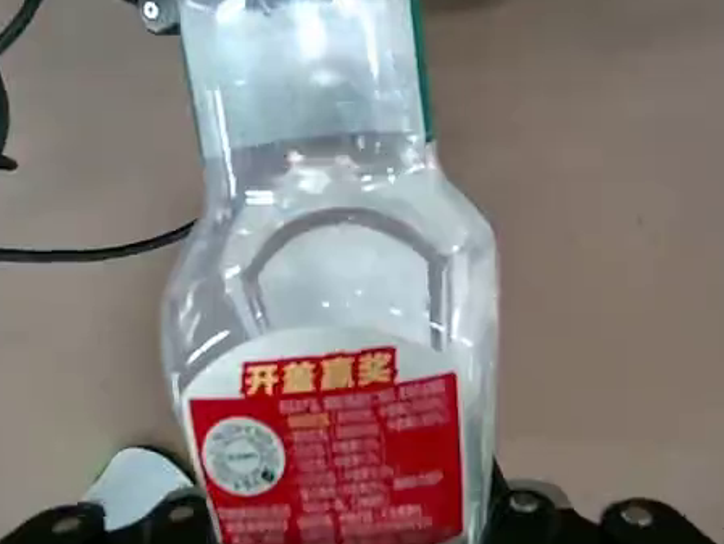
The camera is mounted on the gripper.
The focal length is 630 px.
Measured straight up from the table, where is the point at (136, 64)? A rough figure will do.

0 cm.

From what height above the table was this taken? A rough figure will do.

51 cm.

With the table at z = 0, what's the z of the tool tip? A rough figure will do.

39 cm.

